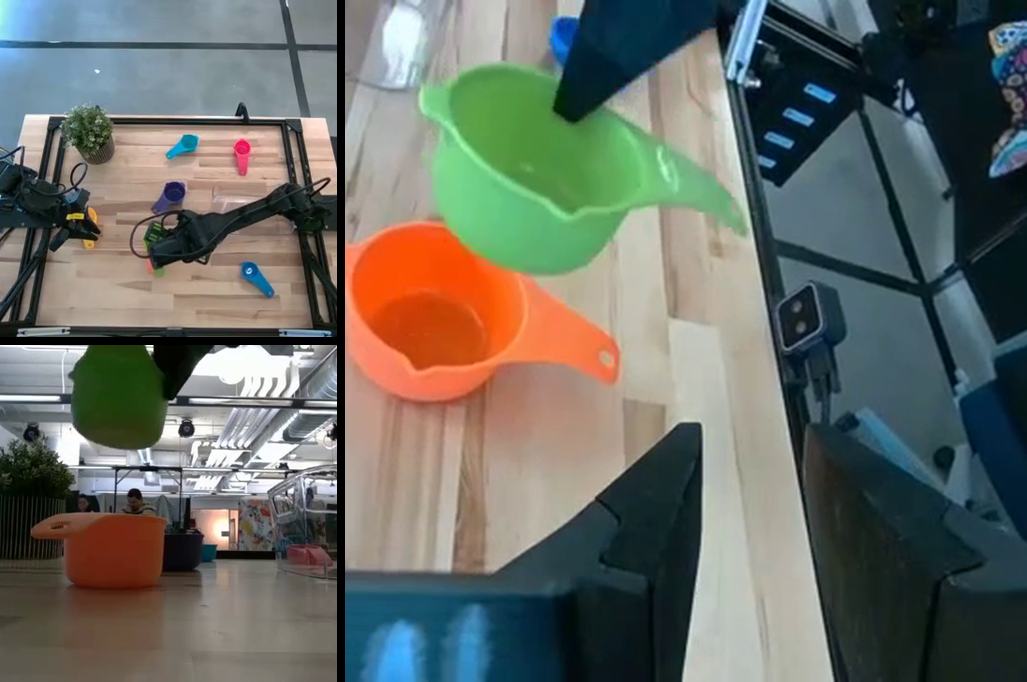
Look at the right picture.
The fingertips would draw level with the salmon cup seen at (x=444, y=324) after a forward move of 23 cm.
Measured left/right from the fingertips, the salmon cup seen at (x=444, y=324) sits 16 cm to the left.
